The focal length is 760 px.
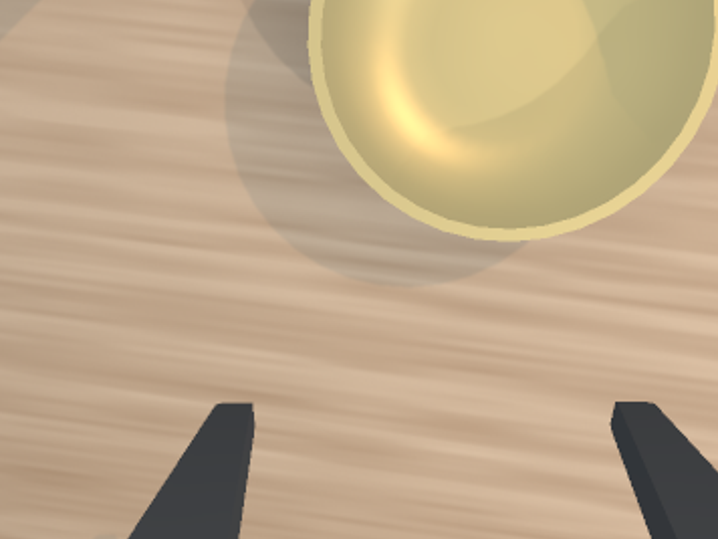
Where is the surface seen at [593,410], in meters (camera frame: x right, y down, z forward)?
(0.065, 0.039, 0.213)

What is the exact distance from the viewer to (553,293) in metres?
0.20

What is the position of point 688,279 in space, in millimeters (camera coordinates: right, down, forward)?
(87, 2, 202)

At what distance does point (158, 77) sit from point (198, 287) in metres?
0.06

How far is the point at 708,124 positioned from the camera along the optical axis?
0.19 meters

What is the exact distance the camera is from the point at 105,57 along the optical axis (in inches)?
7.73

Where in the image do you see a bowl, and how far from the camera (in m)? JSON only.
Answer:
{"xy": [519, 25], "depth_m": 0.185}

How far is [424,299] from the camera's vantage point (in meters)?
0.21

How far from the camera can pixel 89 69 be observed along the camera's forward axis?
0.20 metres

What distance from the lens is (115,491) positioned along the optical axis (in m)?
0.23

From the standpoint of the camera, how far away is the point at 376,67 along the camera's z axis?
186 mm

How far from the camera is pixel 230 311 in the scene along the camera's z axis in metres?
0.21
